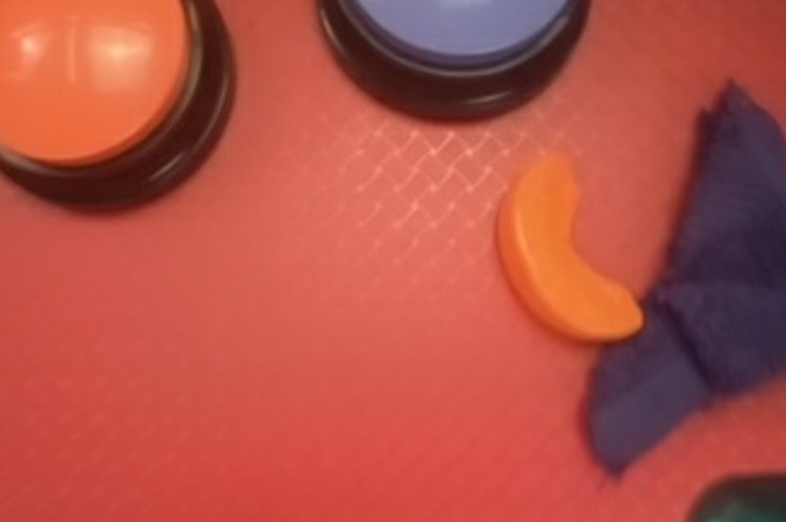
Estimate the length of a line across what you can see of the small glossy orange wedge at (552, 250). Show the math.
Real size: about 5.5 cm
Endpoints: (518, 180), (599, 344)
Apparent size = sqrt((599 - 518)^2 + (344 - 180)^2) = 183 px
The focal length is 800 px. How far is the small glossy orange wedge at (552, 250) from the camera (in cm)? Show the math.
Distance from the camera = focal length * real size / apparent size = 800 * 5.5 / 183 = 24.0 cm
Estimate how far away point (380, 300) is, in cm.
25.3
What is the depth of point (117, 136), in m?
0.226
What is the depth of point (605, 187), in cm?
25.5
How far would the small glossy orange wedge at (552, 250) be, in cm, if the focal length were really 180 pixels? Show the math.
Distance from the camera = focal length * real size / apparent size = 180 * 5.5 / 183 = 5.4 cm
